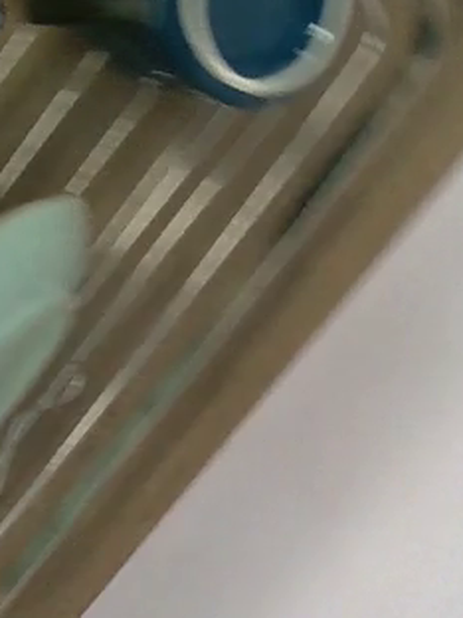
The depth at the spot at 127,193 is 43.0 cm.
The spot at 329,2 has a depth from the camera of 31.8 cm.
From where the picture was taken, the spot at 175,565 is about 51.3 cm away.
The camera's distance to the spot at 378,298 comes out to 53.9 cm.
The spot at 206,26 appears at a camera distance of 29.6 cm.
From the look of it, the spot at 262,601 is 46.1 cm from the camera.
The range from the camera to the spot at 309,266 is 52.1 cm.
